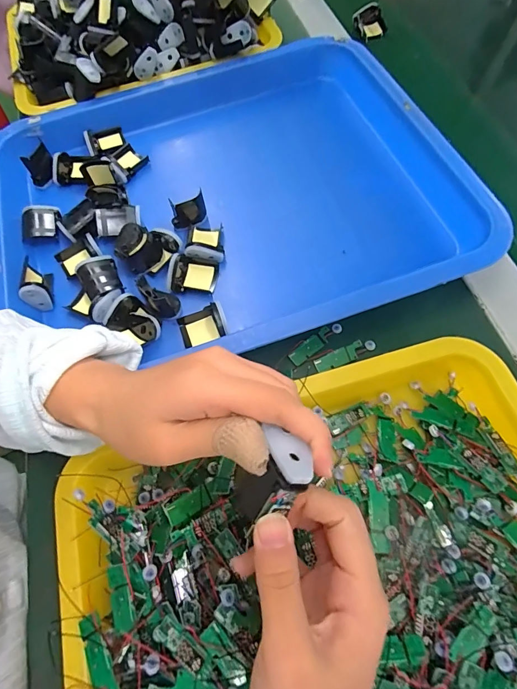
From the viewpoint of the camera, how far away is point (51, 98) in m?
0.419

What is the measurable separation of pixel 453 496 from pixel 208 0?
0.539 m

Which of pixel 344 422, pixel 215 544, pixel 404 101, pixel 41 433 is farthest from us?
pixel 404 101

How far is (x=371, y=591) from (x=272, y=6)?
1.944ft

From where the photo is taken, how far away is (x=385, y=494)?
27.2 centimetres

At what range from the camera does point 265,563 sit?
171mm

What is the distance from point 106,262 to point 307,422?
0.264 meters

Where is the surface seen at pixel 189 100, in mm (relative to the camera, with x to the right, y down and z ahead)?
(-82, -285, 420)

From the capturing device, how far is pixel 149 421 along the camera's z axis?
0.180 m

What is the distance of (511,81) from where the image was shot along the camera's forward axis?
112.6 centimetres

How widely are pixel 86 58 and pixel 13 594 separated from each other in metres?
0.498

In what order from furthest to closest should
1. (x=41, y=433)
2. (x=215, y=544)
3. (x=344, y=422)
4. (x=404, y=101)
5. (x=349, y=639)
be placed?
(x=404, y=101) > (x=344, y=422) > (x=215, y=544) > (x=41, y=433) > (x=349, y=639)

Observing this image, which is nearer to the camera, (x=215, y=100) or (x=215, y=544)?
(x=215, y=544)

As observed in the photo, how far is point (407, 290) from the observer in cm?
30.5

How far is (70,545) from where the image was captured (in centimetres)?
25.3

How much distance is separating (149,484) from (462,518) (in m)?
0.212

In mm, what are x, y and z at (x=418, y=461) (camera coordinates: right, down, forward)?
(110, 79, 284)

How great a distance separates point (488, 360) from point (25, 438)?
312 mm

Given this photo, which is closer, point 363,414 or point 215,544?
point 215,544

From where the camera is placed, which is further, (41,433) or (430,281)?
(430,281)

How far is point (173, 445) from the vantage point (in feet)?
0.607

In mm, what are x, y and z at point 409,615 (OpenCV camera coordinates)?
(85, 153, 241)

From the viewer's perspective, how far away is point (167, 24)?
16.07 inches
